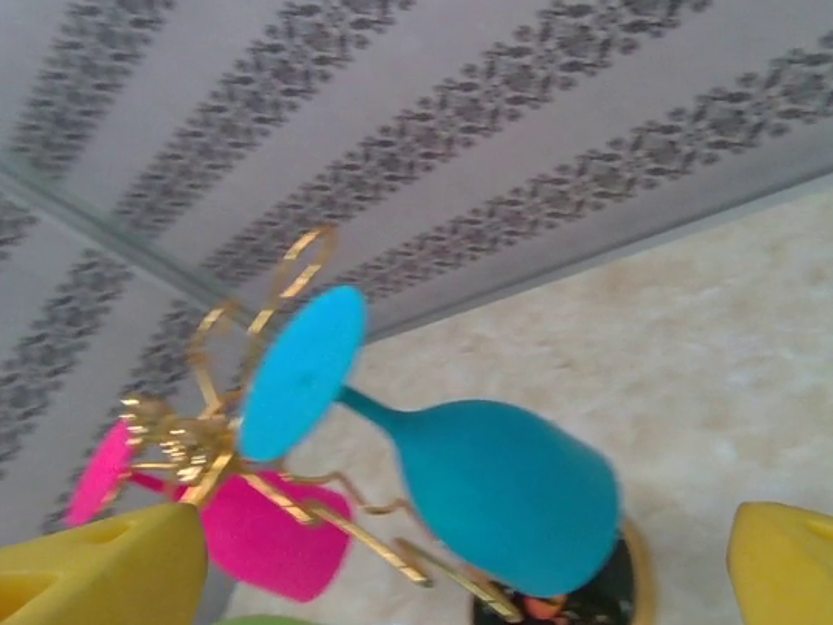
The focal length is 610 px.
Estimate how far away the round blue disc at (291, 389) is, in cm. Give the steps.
Real size: about 7.6 cm
Edge pixels: (245, 457), (359, 291)
Size in the image = sqrt((359 - 245)^2 + (457 - 291)^2) = 201 px
Distance from the camera = focal length * real size / size in the image = 610 * 7.6 / 201 = 23.1 cm
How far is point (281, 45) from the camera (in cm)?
54.7
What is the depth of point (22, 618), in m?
0.061
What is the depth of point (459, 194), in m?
0.654
